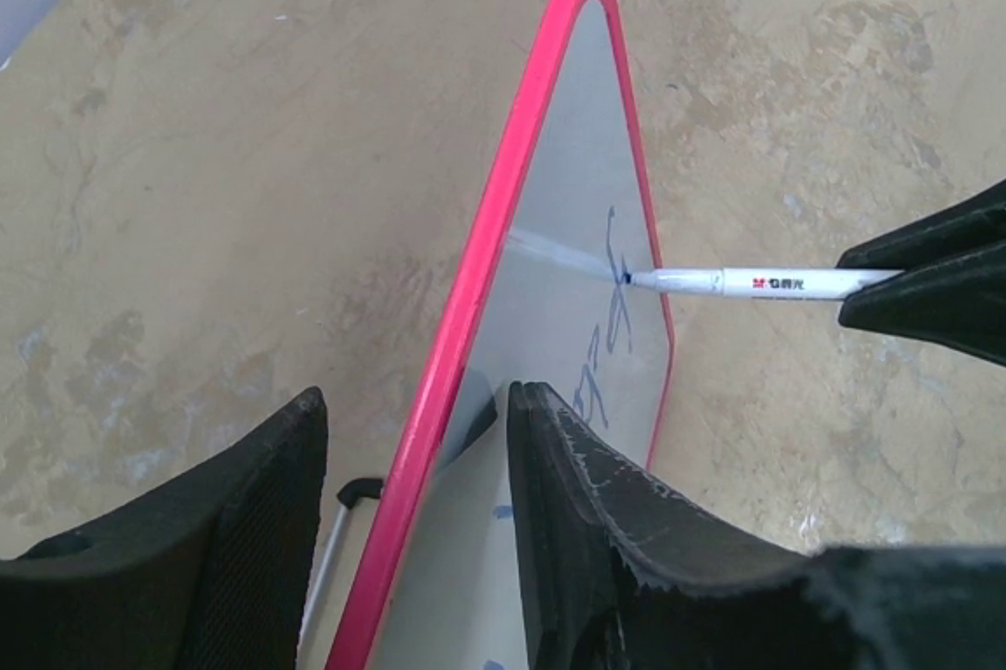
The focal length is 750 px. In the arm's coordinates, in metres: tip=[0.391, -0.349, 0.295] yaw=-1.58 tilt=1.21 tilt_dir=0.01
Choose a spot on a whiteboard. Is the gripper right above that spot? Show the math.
Whiteboard: pixel (547, 320)
Spot straight below the gripper: (428, 396)
Gap right in the image ≈ 0.025 m
Gap up in the image ≈ 0.019 m
Image right, in the arm's axes = (cos(yaw), sin(yaw)) = (cos(-1.58), sin(-1.58)) = (-0.009, -1.000)
Image up, in the arm's axes = (-sin(yaw), cos(yaw)) = (1.000, -0.009)
Move = gap right × image right + gap up × image up = 0.025 × (-0.009, -1.000) + 0.019 × (1.000, -0.009) = (0.019, -0.025) m
Goal = tip + move = (0.391, -0.349) + (0.019, -0.025) = (0.410, -0.374) m
Distance to move = √(0.019² + (-0.025)²) = 0.031 m
Lined up (within 0.02 m)? 0.031 ≥ 0.02, so no
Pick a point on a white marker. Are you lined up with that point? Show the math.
White marker: pixel (748, 283)
Spot straight below the gripper: (428, 396)
Gap right in the image ≈ 0.094 m
Gap up in the image ≈ 0.052 m
Image right, in the arm's axes = (cos(yaw), sin(yaw)) = (cos(-1.58), sin(-1.58)) = (-0.009, -1.000)
Image up, in the arm's axes = (-sin(yaw), cos(yaw)) = (1.000, -0.009)
Move = gap right × image right + gap up × image up = 0.094 × (-0.009, -1.000) + 0.052 × (1.000, -0.009) = (0.051, -0.094) m
Goal = tip + move = (0.391, -0.349) + (0.051, -0.094) = (0.442, -0.443) m
Distance to move = √(0.051² + (-0.094)²) = 0.107 m
Lined up (within 0.02 m)? 0.107 ≥ 0.02, so no
